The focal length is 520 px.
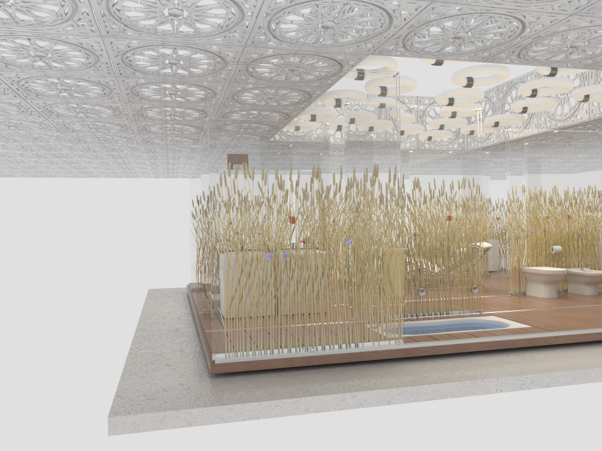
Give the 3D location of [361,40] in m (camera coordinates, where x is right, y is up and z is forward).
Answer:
(0.53, 1.64, 4.61)

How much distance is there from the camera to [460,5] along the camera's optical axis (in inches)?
154

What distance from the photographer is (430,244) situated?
21.0 ft

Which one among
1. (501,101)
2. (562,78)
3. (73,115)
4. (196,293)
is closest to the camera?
(562,78)

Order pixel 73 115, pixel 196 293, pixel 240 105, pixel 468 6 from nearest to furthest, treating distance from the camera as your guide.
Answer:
1. pixel 468 6
2. pixel 240 105
3. pixel 73 115
4. pixel 196 293

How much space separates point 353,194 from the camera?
190 inches

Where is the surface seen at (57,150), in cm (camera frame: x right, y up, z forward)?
(-506, 157, 1083)

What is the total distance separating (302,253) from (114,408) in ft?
6.48

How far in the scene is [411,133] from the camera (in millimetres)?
6347

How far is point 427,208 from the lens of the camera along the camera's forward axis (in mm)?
6394

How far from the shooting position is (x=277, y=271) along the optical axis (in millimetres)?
4662

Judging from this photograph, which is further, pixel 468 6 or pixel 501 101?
pixel 501 101

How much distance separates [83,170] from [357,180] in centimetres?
1211

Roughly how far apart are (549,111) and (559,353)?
19.0 ft

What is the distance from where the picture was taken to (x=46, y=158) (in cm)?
1219

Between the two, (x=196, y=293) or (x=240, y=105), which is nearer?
(x=240, y=105)

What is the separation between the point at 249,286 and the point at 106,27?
96.5 inches

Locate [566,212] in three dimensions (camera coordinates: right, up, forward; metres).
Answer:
(4.26, 0.21, 8.37)

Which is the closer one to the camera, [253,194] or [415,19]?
[415,19]

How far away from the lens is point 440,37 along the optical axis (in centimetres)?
459

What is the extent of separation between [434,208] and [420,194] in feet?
0.84

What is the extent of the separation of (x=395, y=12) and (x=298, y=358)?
3030 millimetres

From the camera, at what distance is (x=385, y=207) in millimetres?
4913
